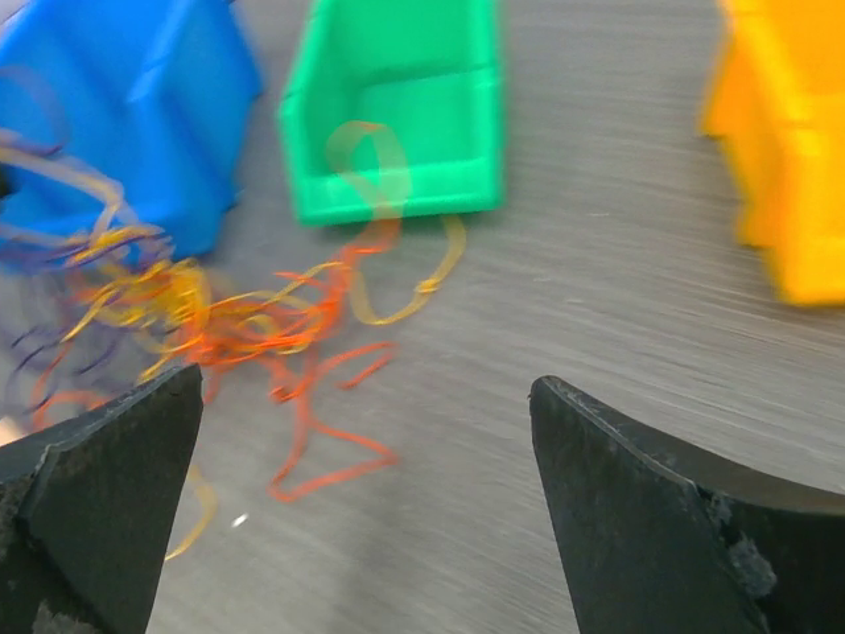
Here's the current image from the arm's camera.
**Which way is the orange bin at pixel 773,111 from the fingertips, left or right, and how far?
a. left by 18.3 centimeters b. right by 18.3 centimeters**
b. right by 18.3 centimeters

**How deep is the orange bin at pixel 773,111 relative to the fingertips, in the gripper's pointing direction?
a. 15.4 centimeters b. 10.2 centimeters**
a. 15.4 centimeters

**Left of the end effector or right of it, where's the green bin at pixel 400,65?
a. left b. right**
b. right

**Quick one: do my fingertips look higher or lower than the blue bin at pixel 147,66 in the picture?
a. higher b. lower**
b. lower

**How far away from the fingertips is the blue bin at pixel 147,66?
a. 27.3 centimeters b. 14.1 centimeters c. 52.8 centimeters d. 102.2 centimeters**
a. 27.3 centimeters

